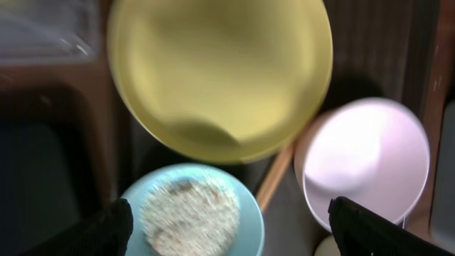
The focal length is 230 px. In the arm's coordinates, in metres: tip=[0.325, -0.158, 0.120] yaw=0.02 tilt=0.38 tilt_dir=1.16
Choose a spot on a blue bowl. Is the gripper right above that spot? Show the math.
Blue bowl: pixel (247, 245)
Where the gripper would land: (207, 153)
Gap right in the image: about 0.033 m
Gap up in the image: about -0.080 m
Image right, in the arm's axes = (cos(yaw), sin(yaw)) = (cos(0.02), sin(0.02)) = (1.000, 0.020)
Image up, in the arm's axes = (-sin(yaw), cos(yaw)) = (-0.020, 1.000)
Move = gap right * image right + gap up * image up = 0.033 * (1.000, 0.020) + (-0.080) * (-0.020, 1.000) = (0.035, -0.079) m
Goal = tip + move = (0.325, -0.158) + (0.035, -0.079) = (0.360, -0.237) m
Length of the move = sqrt(0.035^2 + (-0.079)^2) = 0.086 m
Lined up (within 0.02 m)? 0.086 >= 0.02, so no
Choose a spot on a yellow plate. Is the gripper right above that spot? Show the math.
Yellow plate: pixel (220, 62)
Where the gripper would land: (207, 153)
Gap right in the image: about 0.013 m
Gap up in the image: about 0.080 m
Image right, in the arm's axes = (cos(yaw), sin(yaw)) = (cos(0.02), sin(0.02)) = (1.000, 0.020)
Image up, in the arm's axes = (-sin(yaw), cos(yaw)) = (-0.020, 1.000)
Move = gap right * image right + gap up * image up = 0.013 * (1.000, 0.020) + 0.080 * (-0.020, 1.000) = (0.011, 0.080) m
Goal = tip + move = (0.325, -0.158) + (0.011, 0.080) = (0.336, -0.078) m
Length of the move = sqrt(0.011^2 + 0.080^2) = 0.081 m
Lined up (within 0.02 m)? 0.081 >= 0.02, so no
